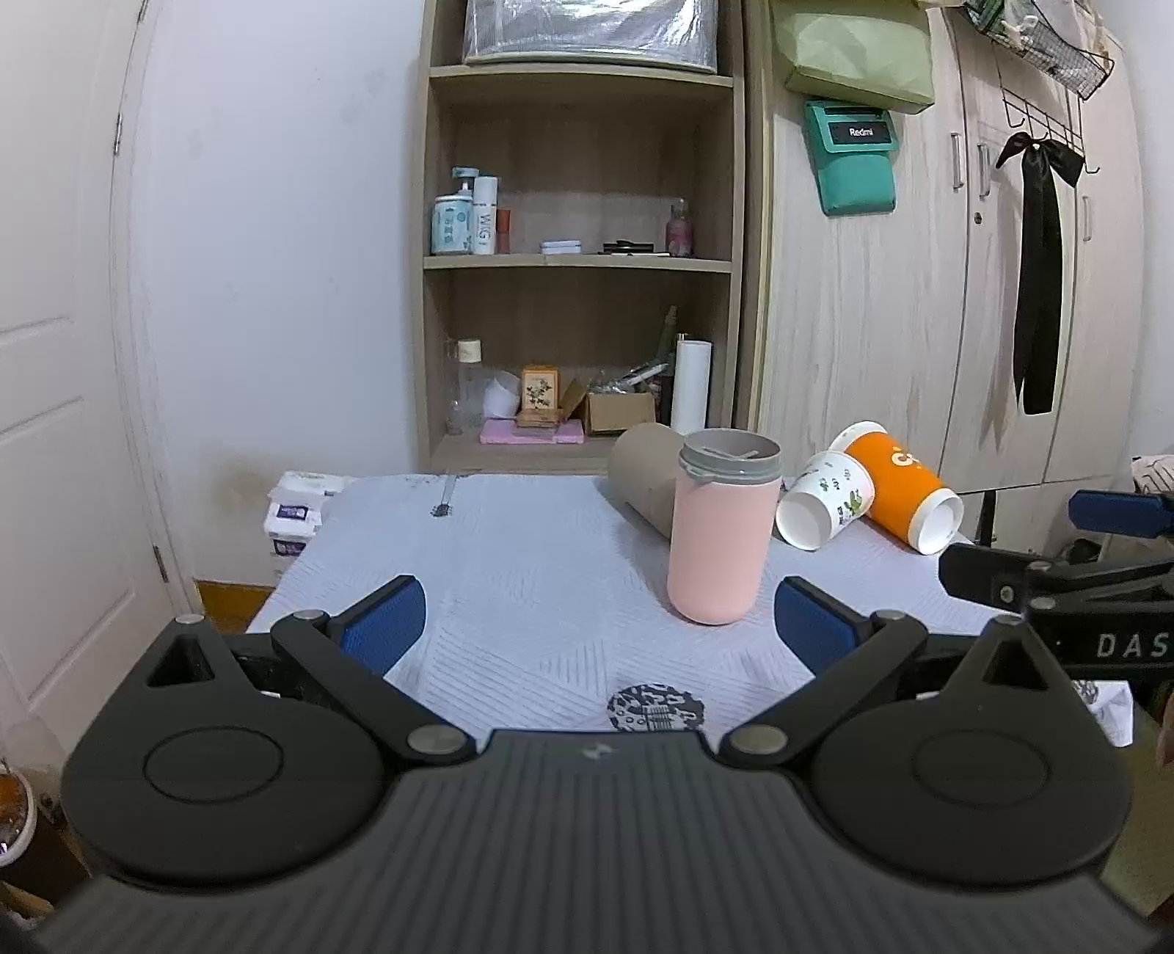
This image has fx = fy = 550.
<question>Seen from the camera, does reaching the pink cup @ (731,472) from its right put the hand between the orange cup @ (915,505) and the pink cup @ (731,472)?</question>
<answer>Yes</answer>
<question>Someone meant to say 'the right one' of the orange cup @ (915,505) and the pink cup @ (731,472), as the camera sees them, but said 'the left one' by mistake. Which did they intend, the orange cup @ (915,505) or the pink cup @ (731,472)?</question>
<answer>The orange cup</answer>
